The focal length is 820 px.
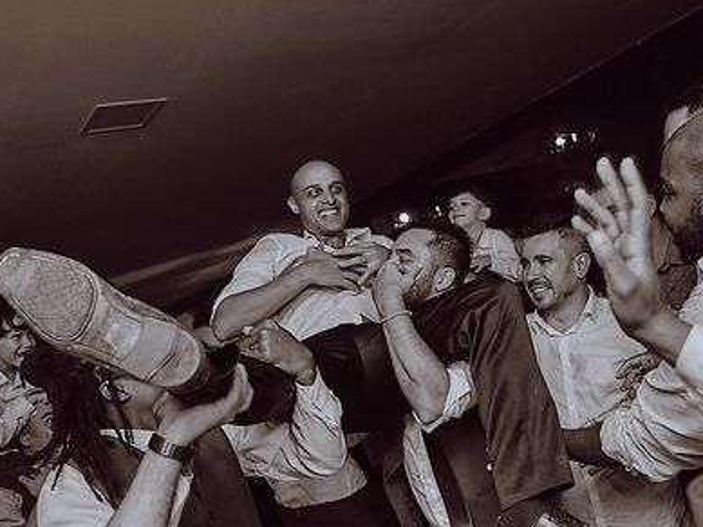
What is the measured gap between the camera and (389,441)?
9.00 ft

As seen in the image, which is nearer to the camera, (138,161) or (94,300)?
(94,300)

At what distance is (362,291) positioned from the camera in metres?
2.76

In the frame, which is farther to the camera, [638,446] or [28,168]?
[28,168]

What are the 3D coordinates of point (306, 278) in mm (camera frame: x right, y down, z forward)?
(-148, 53, 2689)

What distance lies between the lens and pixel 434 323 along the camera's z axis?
2309 mm

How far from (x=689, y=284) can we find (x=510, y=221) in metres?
5.31

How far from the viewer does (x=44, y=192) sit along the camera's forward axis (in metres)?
4.73

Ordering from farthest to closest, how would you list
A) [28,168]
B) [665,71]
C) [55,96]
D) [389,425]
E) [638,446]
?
1. [665,71]
2. [28,168]
3. [55,96]
4. [389,425]
5. [638,446]

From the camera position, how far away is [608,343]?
2532mm

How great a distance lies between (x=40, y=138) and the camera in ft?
12.6

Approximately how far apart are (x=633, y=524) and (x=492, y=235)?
2166 millimetres

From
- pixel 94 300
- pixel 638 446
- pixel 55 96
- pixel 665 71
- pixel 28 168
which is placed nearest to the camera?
pixel 94 300

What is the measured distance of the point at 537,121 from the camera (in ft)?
23.2

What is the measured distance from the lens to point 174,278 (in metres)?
10.9

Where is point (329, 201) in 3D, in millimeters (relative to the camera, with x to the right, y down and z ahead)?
(-80, -229, 3071)

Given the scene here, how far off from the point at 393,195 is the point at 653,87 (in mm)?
3433

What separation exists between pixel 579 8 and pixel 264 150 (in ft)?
7.01

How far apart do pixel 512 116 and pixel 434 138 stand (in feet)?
2.33

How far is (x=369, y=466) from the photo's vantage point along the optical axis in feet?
11.9

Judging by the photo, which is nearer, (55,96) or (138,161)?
(55,96)

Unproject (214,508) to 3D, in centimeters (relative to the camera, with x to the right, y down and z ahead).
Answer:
(-33, 59, 193)

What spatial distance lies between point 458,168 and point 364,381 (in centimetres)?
591
